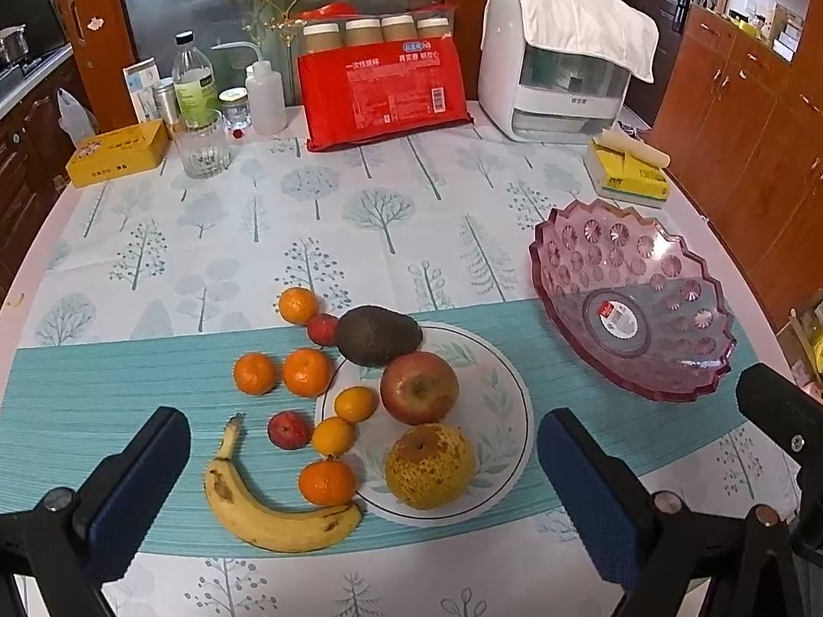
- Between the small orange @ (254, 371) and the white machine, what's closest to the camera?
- The small orange, I think.
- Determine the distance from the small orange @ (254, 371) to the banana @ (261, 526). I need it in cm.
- It comes to 13.9 centimeters.
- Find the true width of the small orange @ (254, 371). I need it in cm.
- My estimate is 3.9 centimeters.
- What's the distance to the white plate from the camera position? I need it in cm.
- 36.7 centimeters.
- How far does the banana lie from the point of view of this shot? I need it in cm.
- Maybe 27.9 centimeters.
